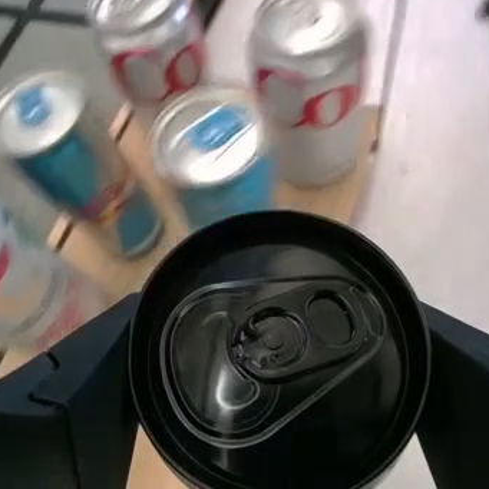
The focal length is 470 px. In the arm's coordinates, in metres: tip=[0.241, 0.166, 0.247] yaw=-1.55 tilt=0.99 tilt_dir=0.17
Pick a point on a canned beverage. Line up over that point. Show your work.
Canned beverage: at (274, 349)
Going straight down, the gripper lands at: (270, 316)
Gap right in the picture ≈ 0.003 m
Gap up in the picture ≈ -0.014 m
Picture right, in the arm's axes = (cos(yaw), sin(yaw)) = (cos(-1.55), sin(-1.55)) = (0.021, -1.000)
Picture up, in the arm's axes = (-sin(yaw), cos(yaw)) = (1.000, 0.021)
Move = gap right × picture right + gap up × picture up = 0.003 × (0.021, -1.000) + (-0.014) × (1.000, 0.021) = (-0.014, -0.003) m
Goal = tip + move = (0.241, 0.166) + (-0.014, -0.003) = (0.227, 0.163) m
Distance to move = √((-0.014)² + (-0.003)²) = 0.014 m
Lined up before the move (within 0.02 m)? 0.014 < 0.02, so yes
